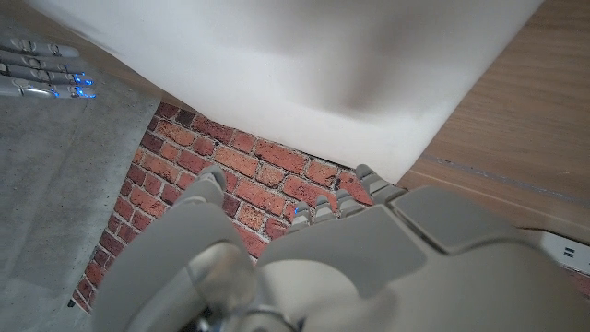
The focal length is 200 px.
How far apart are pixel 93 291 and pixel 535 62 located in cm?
127.1

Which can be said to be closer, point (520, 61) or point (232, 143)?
point (520, 61)

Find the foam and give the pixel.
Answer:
(304, 65)

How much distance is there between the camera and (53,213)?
0.758 meters

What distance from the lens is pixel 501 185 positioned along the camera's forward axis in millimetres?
301

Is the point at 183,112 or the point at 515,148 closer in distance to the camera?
the point at 515,148

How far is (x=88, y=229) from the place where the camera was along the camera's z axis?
0.881 metres

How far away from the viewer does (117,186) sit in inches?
36.38

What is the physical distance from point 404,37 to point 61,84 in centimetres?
49.9

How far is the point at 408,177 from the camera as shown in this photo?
17.74 inches

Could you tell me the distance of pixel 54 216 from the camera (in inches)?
30.12

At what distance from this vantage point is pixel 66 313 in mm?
910

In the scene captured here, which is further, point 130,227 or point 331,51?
point 130,227

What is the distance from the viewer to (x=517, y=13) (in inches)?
3.75

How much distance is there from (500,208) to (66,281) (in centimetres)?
147.8

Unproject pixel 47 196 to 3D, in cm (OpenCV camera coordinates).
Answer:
(-86.3, 8.4, 72.9)

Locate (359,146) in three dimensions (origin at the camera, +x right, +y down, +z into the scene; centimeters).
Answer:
(12.0, -4.0, 35.3)

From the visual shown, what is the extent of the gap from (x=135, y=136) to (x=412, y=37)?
1110 millimetres
